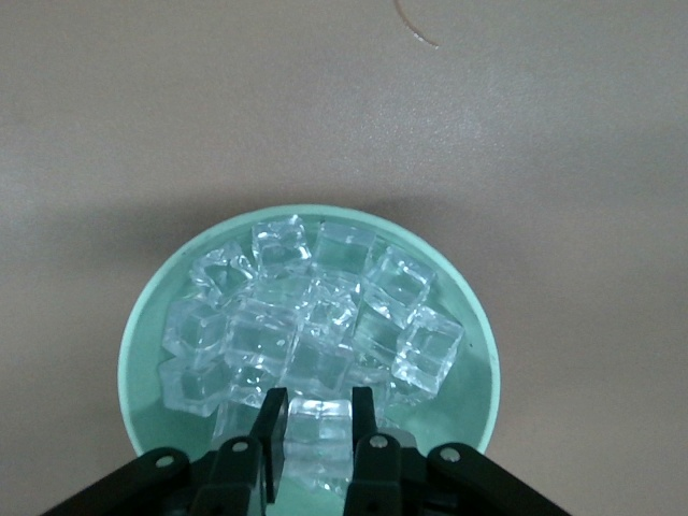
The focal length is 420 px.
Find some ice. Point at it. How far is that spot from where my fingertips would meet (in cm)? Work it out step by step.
Where the fingertips would meet: pixel (319, 411), depth: about 16.4 cm
Ice: pixel (191, 389), depth: about 16.1 cm
Ahead = object depth - fingertip depth = 16.1 - 16.4 = -0.3 cm
Right of the fingertips: about -4.9 cm
Down from the fingertips: about -0.9 cm
Distance = sqrt(ahead^2 + right^2 + down^2) = sqrt((-0.3)^2 + (-4.9)^2 + (-0.9)^2) = 5.0 cm
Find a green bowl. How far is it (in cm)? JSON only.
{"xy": [462, 414], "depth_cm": 15.5}
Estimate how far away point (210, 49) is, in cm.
17.4
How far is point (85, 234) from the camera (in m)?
0.190
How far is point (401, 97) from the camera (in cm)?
17.8
